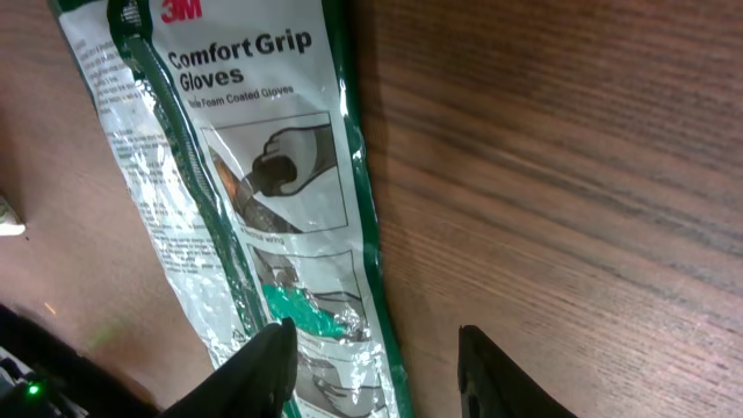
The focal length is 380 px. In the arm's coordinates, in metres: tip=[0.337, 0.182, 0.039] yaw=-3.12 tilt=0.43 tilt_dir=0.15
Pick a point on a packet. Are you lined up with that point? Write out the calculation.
Packet: pixel (221, 77)
Going straight down, the gripper lands at: (425, 250)
Error right in the image ≈ -0.066 m
Error up in the image ≈ 0.056 m
Image right, in the arm's axes = (cos(yaw), sin(yaw)) = (cos(-3.12), sin(-3.12)) = (-1.000, -0.022)
Image up, in the arm's axes = (-sin(yaw), cos(yaw)) = (0.022, -1.000)
Move = error right × image right + error up × image up = -0.066 × (-1.000, -0.022) + 0.056 × (0.022, -1.000) = (0.067, -0.055) m
Goal = tip + move = (0.337, 0.182) + (0.067, -0.055) = (0.404, 0.127) m
Length of the move = √(0.067² + (-0.055)²) = 0.087 m
Lined up (within 0.02 m)? 0.087 ≥ 0.02, so no
